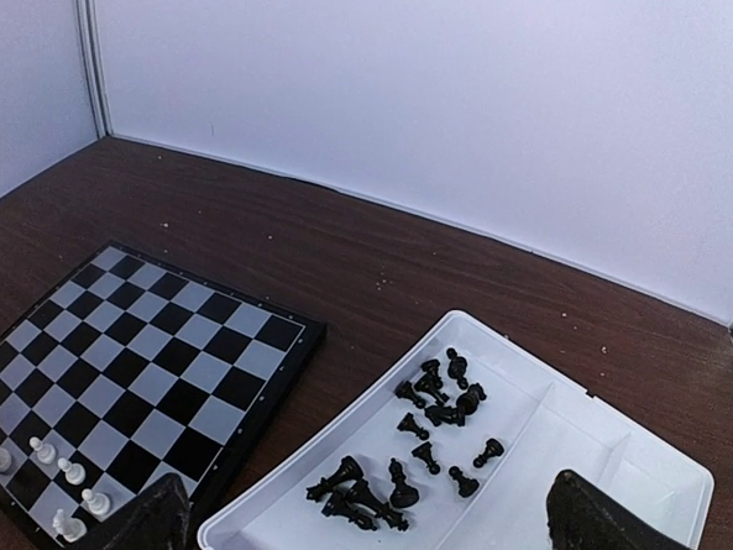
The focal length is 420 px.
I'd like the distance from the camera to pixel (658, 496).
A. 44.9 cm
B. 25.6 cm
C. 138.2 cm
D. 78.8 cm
B

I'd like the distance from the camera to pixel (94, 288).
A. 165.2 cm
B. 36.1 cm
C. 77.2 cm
B

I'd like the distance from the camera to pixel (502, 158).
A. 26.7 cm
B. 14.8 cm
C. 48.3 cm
C

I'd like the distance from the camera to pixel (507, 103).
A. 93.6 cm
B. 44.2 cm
B

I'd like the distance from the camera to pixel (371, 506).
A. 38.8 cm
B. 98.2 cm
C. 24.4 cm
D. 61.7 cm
C

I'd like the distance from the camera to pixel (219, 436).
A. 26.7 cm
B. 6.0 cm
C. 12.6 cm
A

